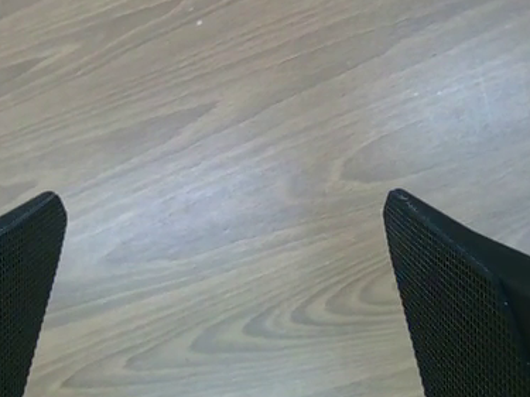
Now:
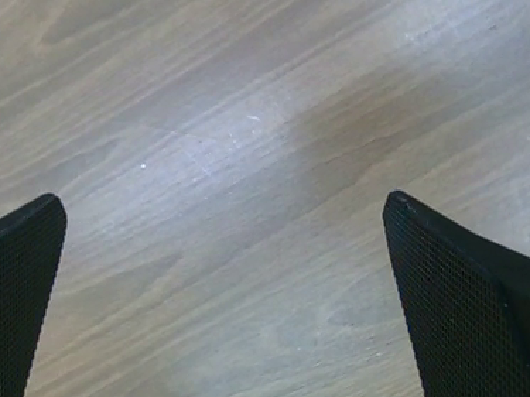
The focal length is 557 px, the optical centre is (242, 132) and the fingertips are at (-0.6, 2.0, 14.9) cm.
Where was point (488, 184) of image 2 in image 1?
[498, 64]
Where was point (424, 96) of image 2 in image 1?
out of view
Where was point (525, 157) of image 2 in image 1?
out of view
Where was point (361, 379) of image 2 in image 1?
[362, 232]
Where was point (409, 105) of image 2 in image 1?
out of view
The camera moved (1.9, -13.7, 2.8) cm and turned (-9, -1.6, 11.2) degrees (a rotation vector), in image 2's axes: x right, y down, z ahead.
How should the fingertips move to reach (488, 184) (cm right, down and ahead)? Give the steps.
Same point in image 1: (498, 64)
Lens distortion: small
Without the rotation = (498, 64) rotated by (9, 1.6, -11.2) degrees = (500, -82)
Parallax in y = -82 - 184 = -266 px
Pixels from centre = -82 - 132 = -214 px
Depth = (focal length * move down - pixels from centre * move ahead) / parallax = (557 * (-13.7) - (-214) * 2.8) / (-266) = (-7630.9 - (-599.2)) / (-266) = -7031.7 / (-266) = 26.4 cm
Right of the camera = (x - centre x) * depth / focal length = (488 - 242) * 26.4 / 557 = 11.7 cm
Down from the camera = (y - centre y) * depth / focal length = (184 - 132) * 26.4 / 557 = 2.5 cm
From the fingertips = (right, down, depth) - fingertips = (11.7, 2.5, 26.4) - (-0.6, 2.0, 14.9) = (12.3, 0.5, 11.5) cm
Between the fingers? no
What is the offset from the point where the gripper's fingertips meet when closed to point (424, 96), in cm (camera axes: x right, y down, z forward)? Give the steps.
Same point in image 1: out of view, so can't triangulate
Estimated depth ≈ 26.6 cm
Right of the camera = (x - centre x) * depth / focal length = (424 - 242) * 26.6 / 557 = 8.7 cm
Down from the camera = (y - centre y) * depth / focal length = (96 - 132) * 26.6 / 557 = -1.7 cm
From the fingertips = (right, down, depth) - fingertips = (8.7, -1.7, 26.6) - (-0.6, 2.0, 14.9) = (9.3, -3.7, 11.7) cm
Between the fingers? no
